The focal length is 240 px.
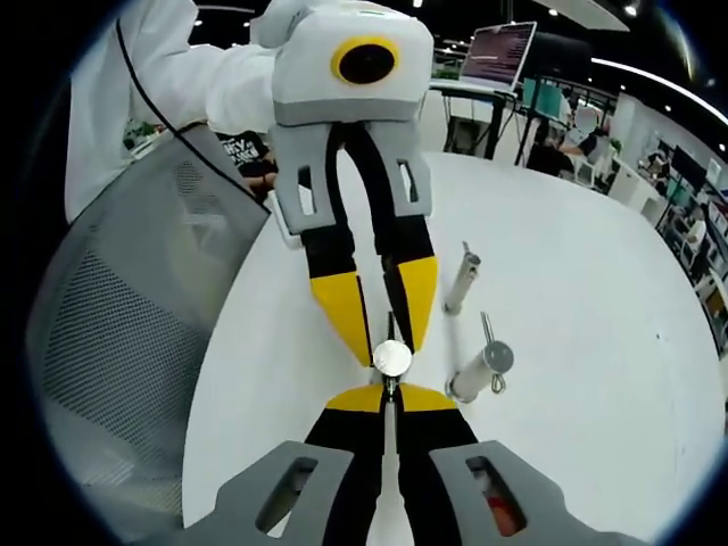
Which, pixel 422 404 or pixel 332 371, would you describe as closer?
pixel 422 404

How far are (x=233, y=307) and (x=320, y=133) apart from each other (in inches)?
7.08

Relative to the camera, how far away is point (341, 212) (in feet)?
0.369

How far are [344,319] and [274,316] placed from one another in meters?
0.125

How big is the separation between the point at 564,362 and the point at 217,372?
12.37 inches

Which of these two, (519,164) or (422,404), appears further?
(519,164)

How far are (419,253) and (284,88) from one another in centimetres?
10.2

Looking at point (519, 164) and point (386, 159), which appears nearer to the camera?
point (386, 159)

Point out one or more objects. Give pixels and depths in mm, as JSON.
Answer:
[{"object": "thin cotter pin", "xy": [389, 385], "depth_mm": 117}]

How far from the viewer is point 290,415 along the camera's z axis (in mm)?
145

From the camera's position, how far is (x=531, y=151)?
65.04 inches

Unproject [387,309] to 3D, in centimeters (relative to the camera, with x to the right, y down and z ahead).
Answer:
(0.7, 2.7, 20.9)

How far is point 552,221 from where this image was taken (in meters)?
0.327

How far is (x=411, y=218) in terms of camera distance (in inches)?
4.60

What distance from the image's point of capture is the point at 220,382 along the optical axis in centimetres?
15.3

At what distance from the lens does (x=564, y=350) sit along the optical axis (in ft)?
0.584

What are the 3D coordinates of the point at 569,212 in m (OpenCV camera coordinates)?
(0.382, -0.135, 0.361)

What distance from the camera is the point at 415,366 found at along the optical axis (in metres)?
0.175
